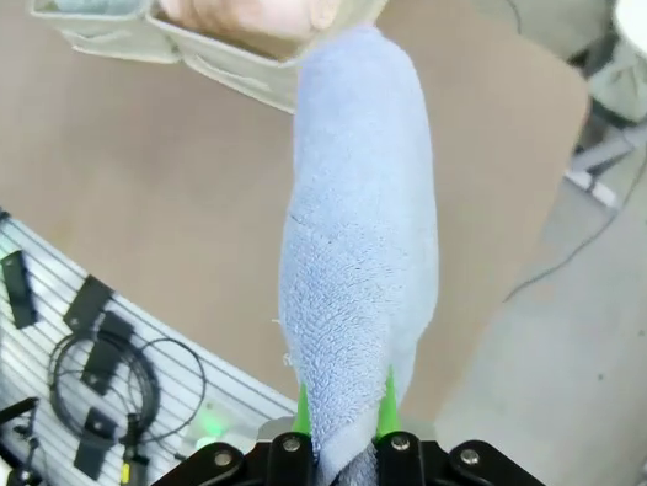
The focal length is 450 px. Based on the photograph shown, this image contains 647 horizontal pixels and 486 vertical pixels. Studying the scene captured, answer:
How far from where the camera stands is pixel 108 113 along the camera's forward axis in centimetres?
59.9

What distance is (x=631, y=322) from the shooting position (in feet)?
4.545

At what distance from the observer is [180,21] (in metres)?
0.473

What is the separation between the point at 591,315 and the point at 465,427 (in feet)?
2.012

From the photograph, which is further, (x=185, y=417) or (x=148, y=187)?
(x=185, y=417)

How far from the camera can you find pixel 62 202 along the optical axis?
0.600m

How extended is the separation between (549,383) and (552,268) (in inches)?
16.23

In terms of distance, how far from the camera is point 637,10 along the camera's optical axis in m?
0.553

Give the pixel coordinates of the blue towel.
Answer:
(357, 215)

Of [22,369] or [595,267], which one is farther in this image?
[595,267]

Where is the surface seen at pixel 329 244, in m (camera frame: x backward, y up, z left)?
(-0.143, 0.000, -0.002)

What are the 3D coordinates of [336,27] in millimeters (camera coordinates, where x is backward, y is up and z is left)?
(-464, 242, -13)

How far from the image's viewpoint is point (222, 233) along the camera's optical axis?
0.575 m

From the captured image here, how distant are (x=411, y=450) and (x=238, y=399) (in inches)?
26.12

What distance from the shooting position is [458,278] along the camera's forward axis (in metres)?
0.547

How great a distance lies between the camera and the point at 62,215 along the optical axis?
599 millimetres

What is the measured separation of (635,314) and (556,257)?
418mm
